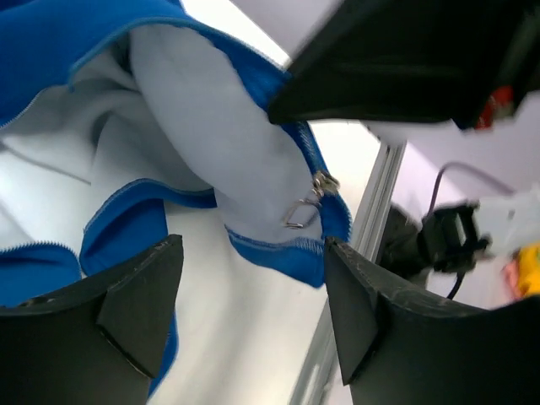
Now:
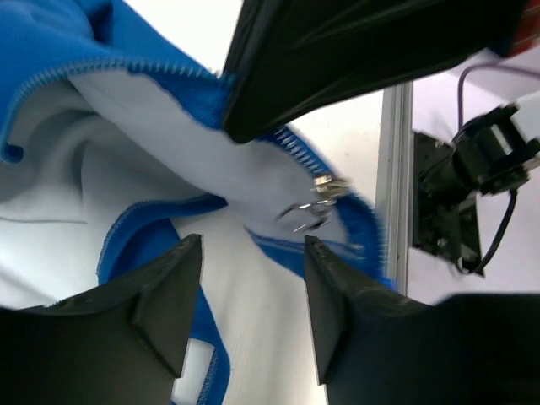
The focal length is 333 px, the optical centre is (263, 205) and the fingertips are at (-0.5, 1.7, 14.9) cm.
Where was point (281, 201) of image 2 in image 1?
[276, 197]
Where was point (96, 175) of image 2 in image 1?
[112, 144]
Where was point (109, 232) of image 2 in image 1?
[112, 195]
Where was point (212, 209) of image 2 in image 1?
[199, 206]
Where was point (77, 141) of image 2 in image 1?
[105, 108]
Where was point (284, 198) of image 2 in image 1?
[281, 194]
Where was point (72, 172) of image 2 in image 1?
[91, 134]
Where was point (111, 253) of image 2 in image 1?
[107, 216]
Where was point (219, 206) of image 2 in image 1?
[207, 206]
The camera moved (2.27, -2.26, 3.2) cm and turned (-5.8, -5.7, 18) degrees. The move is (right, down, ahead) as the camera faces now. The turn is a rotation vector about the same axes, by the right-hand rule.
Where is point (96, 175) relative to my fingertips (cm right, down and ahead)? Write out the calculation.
Match in image 1: (112, 144)
Lens distortion: small
With the camera's turn undone = (112, 144) rotated by (5.8, 5.7, -18) degrees = (132, 156)
Shift in x = 132 - 96 = 36 px
Pixels from centre = 132 - 263 = -131 px
Depth = (focal length * move right - pixels from centre * move ahead) / shift = (333 * 2.27 - (-131) * 3.2) / 36 = (755.91 - (-419.2)) / 36 = 1175.11 / 36 = 32.6 cm
Right of the camera: about -16.5 cm
Down from the camera: about -3.0 cm
From the fingertips = (right, down, depth) - fingertips = (-16.5, -3.0, 32.6) - (-0.5, 1.7, 14.9) = (-16.0, -4.7, 17.7) cm
Would the fingertips close on that exact spot? no
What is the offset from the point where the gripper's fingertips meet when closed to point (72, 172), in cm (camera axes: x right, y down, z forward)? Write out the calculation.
Match in image 1: (91, 134)
Lens distortion: small
With the camera's turn undone = (91, 134) rotated by (5.8, 5.7, -18) degrees = (110, 153)
Shift in x = 110 - 72 = 38 px
Pixels from centre = 110 - 263 = -153 px
Depth = (focal length * move right - pixels from centre * move ahead) / shift = (333 * 2.27 - (-153) * 3.2) / 38 = (755.91 - (-489.6)) / 38 = 1245.51 / 38 = 32.8 cm
Right of the camera: about -19.1 cm
Down from the camera: about -3.3 cm
From the fingertips = (right, down, depth) - fingertips = (-19.1, -3.3, 32.8) - (-0.5, 1.7, 14.9) = (-18.6, -5.0, 17.9) cm
Would the fingertips close on that exact spot? no
